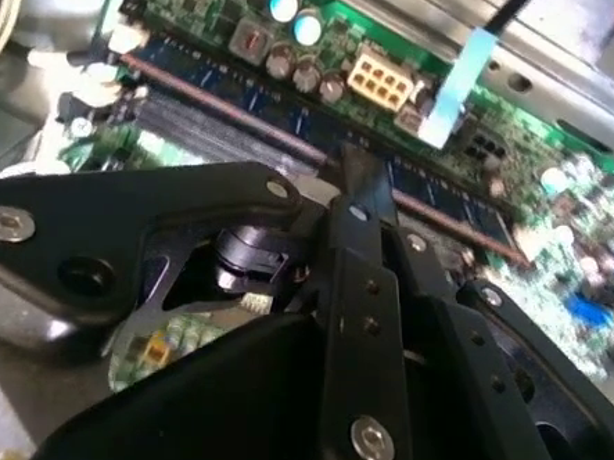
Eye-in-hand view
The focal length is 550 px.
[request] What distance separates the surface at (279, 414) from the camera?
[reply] 7.2 cm.
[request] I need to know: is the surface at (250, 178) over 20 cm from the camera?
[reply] No.
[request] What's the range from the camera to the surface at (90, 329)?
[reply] 6.7 cm.
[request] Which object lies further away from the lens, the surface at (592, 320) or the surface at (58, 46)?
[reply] The surface at (592, 320).
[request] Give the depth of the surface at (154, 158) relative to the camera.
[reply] 19.5 cm.
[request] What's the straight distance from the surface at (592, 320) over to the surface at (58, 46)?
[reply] 22.1 cm.
